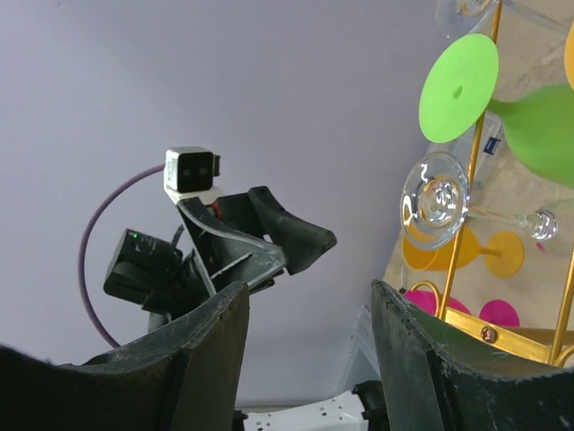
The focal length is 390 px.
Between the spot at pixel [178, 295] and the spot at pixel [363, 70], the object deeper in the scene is the spot at pixel [363, 70].
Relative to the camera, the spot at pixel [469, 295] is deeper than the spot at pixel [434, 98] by 36 cm.
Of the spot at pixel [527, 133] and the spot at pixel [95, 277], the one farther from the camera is the spot at pixel [95, 277].
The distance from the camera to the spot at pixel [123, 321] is 80 cm.
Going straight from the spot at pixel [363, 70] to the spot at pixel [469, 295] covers 46 cm.
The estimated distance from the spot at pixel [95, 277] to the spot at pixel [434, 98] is 70 cm.
